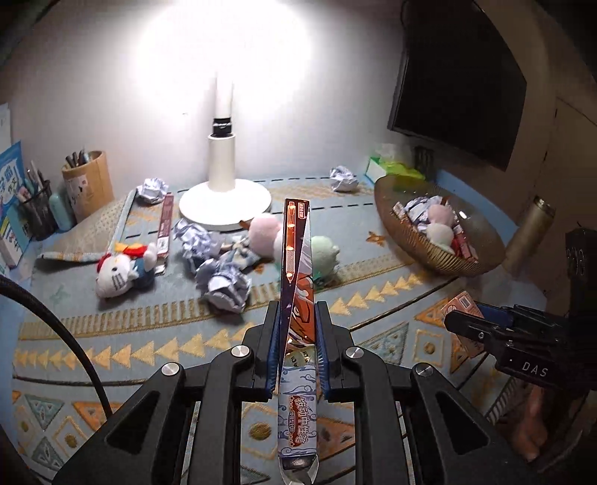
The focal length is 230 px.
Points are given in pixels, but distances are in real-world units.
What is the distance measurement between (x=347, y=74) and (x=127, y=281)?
54.3cm

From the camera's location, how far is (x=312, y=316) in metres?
0.10

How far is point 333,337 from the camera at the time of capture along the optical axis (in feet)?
0.29

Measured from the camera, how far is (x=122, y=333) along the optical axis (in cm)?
17.9

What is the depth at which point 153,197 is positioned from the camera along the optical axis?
1.133 ft

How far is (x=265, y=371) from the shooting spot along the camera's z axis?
0.231 feet

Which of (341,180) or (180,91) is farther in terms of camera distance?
(341,180)

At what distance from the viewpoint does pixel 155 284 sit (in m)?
0.24

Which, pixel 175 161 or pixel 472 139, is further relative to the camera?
pixel 472 139

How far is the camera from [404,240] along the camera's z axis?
28.6cm

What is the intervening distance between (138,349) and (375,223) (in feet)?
1.33

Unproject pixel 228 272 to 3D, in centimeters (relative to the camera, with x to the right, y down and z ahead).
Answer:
(-6.6, 2.3, 21.6)

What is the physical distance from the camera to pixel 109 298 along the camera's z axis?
0.20 meters

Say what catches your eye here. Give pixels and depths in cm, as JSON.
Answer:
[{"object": "white lamp", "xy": [224, 198], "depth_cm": 36.8}, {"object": "cat plush", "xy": [119, 272], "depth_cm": 19.8}, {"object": "patterned cloth", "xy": [149, 336], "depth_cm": 18.7}, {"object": "long pen box", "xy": [296, 299], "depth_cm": 10.8}]

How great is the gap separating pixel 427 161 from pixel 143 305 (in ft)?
2.39

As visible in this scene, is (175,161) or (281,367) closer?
(281,367)

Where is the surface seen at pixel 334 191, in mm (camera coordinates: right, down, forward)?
(81, -122, 475)

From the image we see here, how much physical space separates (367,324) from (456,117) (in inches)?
23.05
